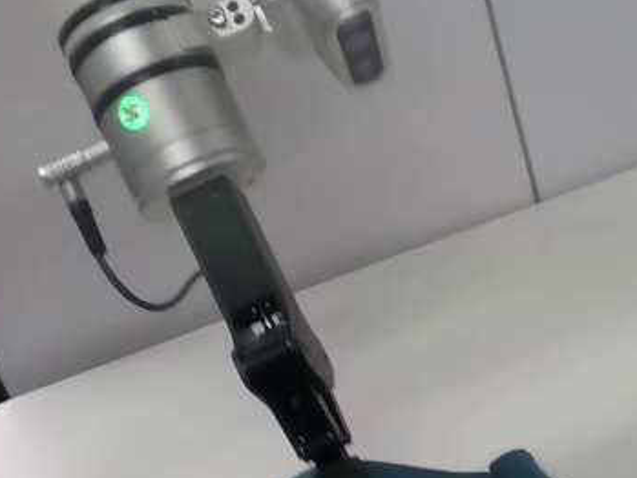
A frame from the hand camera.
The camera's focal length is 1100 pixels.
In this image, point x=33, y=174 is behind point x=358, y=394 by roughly 0.13 meters.
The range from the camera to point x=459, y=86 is 0.75 meters.
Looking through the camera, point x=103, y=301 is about 0.77 meters away.
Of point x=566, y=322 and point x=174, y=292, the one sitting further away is point x=174, y=292.
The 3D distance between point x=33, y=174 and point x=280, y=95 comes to 0.16 meters.
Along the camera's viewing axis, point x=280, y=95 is 0.73 meters out.
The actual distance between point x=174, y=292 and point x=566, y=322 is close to 0.29 meters.
